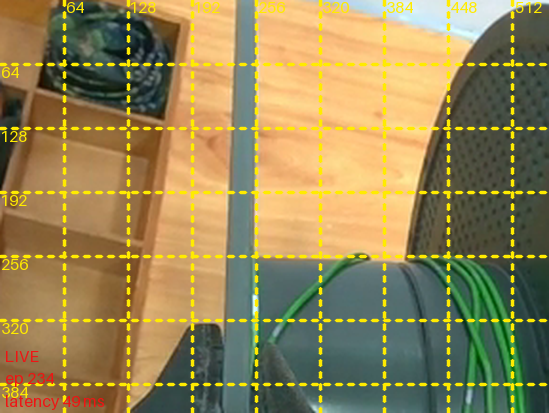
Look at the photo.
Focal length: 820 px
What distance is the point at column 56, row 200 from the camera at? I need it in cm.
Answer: About 51.6 centimeters
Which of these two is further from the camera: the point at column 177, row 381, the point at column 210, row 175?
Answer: The point at column 210, row 175
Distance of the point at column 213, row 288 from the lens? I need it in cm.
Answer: About 53.0 centimeters
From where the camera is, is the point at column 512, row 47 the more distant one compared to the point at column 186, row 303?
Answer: No
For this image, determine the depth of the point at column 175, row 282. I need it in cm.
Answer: About 52.3 centimeters
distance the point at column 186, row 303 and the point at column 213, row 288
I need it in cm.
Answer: About 2.1 centimeters
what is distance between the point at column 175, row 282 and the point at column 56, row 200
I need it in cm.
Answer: About 9.2 centimeters
